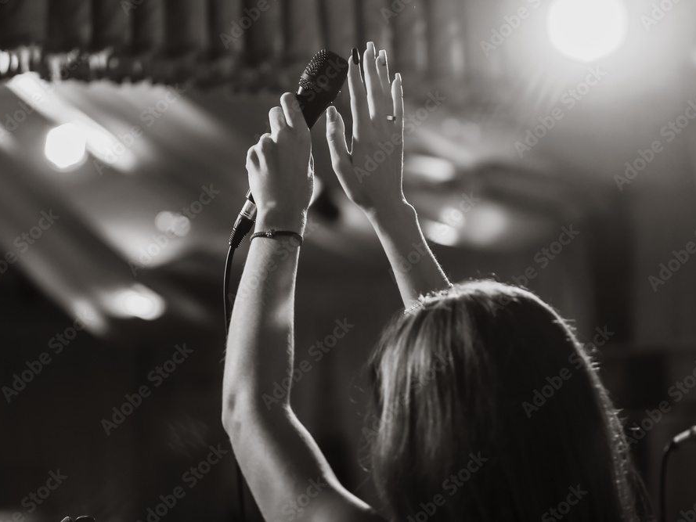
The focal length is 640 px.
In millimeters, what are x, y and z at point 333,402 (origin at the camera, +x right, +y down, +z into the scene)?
(-60, 604, 2740)

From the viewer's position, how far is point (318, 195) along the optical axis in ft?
8.71

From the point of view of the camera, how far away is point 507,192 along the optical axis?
8.59 feet

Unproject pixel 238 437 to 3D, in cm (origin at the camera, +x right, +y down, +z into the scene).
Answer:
(-9, 14, 52)

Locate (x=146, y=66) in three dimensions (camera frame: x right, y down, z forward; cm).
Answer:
(-39, -38, 125)

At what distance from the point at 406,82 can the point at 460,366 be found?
0.99 metres

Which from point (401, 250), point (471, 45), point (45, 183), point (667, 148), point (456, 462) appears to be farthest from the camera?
point (45, 183)

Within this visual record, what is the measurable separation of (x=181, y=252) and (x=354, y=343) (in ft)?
2.80

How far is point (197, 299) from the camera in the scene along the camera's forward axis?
9.03 feet

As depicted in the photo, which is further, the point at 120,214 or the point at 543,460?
the point at 120,214

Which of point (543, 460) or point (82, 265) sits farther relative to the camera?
point (82, 265)

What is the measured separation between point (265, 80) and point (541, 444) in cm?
100

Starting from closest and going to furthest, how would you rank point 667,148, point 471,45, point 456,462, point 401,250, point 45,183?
point 456,462 → point 401,250 → point 471,45 → point 667,148 → point 45,183

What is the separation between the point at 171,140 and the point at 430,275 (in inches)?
78.2

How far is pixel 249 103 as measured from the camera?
233 cm

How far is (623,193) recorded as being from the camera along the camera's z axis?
2252 millimetres

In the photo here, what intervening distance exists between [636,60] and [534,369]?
1386 mm

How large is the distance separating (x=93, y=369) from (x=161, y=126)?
0.99m

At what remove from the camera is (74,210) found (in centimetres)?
258

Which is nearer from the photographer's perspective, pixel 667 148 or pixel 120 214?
pixel 667 148

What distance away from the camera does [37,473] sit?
6.76 feet

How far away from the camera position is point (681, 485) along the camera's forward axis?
2012 mm

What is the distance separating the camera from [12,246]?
7.76 ft
